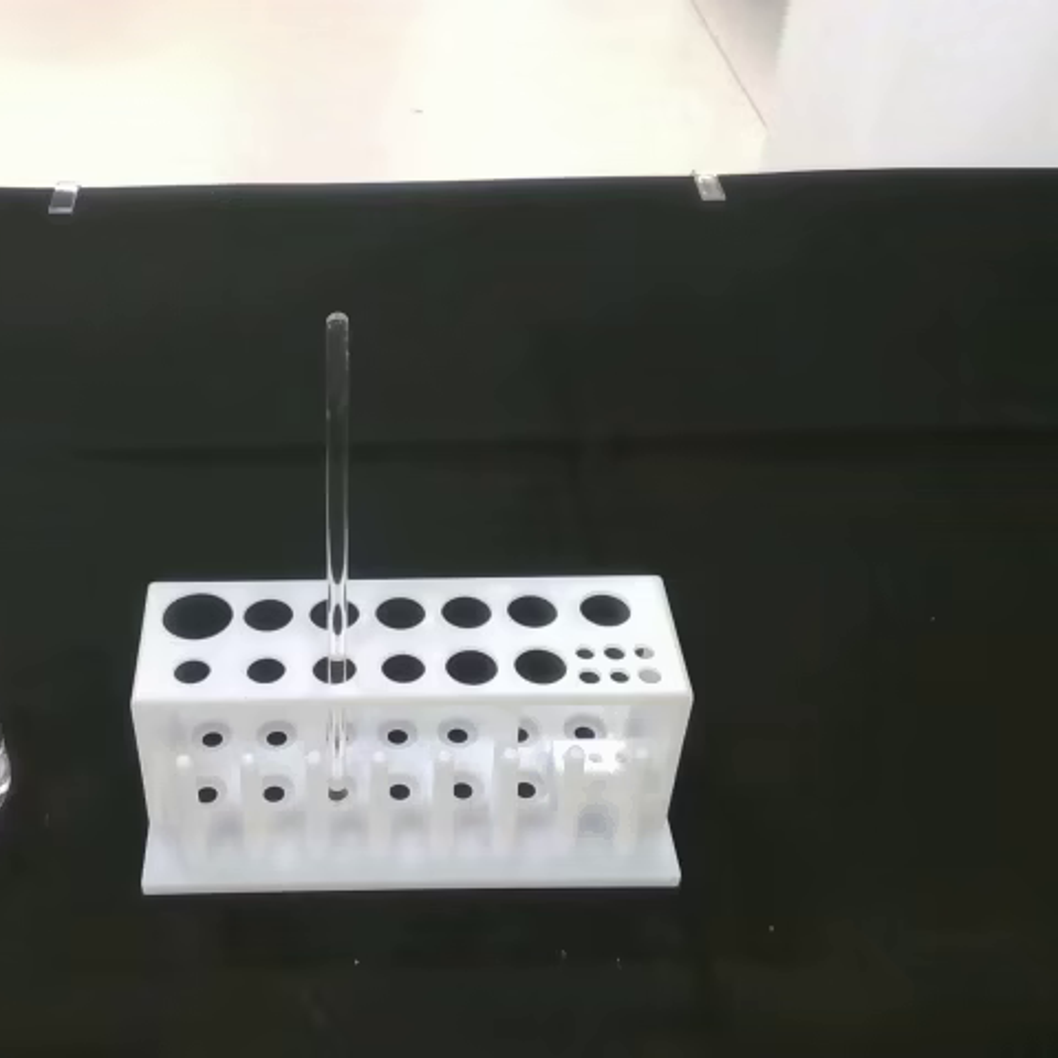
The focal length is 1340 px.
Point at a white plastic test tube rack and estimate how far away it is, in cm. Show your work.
Pixel: (516, 710)
Endpoints: (138, 738), (684, 730)
Span in the image = sqrt((684 - 138)^2 + (738 - 730)^2) = 546 px
Physical span: about 22.6 cm
Distance = focal length * physical span / span in the image = 1340 * 22.6 / 546 = 55.5 cm
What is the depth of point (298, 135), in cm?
270.4
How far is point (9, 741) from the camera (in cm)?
63.9
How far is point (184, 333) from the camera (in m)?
0.898
